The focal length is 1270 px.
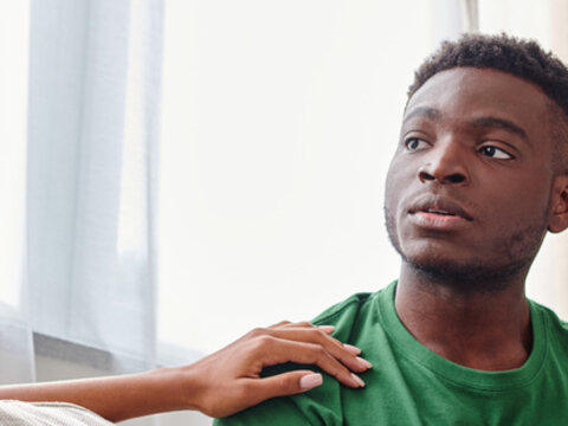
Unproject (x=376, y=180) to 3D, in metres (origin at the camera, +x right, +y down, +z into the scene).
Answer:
(0.16, -0.06, 2.26)

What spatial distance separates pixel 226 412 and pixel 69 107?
0.60 metres

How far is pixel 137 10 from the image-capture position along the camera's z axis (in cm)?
179

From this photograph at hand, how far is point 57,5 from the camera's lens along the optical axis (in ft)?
5.67

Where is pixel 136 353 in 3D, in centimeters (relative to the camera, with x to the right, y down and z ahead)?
(-20, 19, 174)

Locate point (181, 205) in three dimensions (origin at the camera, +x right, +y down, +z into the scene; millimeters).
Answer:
(-153, -11, 1892)

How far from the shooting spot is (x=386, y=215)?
1.47 meters

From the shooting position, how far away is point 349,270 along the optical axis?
2189 mm

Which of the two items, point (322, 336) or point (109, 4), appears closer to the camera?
point (322, 336)

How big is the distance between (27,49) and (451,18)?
110 centimetres

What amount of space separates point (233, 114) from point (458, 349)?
0.69 m

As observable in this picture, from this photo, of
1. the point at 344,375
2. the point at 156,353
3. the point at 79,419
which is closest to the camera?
the point at 79,419

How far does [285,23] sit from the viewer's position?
2.11m

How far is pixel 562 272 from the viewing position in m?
2.54

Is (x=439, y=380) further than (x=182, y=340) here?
No

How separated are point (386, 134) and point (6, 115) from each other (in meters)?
0.89

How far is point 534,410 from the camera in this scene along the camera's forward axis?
1.36m

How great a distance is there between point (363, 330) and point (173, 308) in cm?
49

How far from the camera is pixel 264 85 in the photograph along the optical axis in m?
2.03

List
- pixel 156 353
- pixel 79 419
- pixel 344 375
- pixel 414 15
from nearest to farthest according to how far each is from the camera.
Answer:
1. pixel 79 419
2. pixel 344 375
3. pixel 156 353
4. pixel 414 15

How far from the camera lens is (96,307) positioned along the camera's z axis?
1.72 meters

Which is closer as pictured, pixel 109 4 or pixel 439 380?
pixel 439 380

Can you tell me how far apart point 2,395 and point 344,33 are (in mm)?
1223
